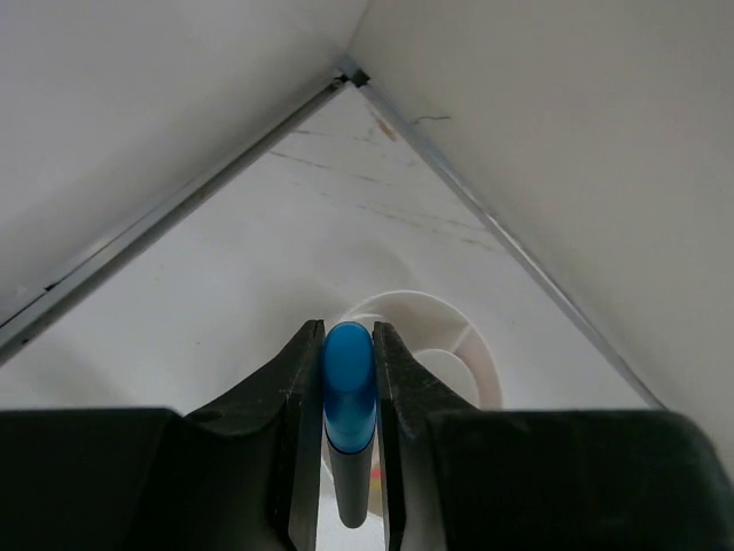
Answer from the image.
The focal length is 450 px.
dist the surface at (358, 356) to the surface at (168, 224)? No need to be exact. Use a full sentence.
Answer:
Between the surface at (358, 356) and the surface at (168, 224), the distance is 290 mm.
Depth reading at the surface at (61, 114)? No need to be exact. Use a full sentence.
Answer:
The surface at (61, 114) sits 203 mm from the camera.
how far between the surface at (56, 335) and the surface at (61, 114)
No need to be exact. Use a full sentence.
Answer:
Taking depth into account, the surface at (56, 335) and the surface at (61, 114) are 157 mm apart.
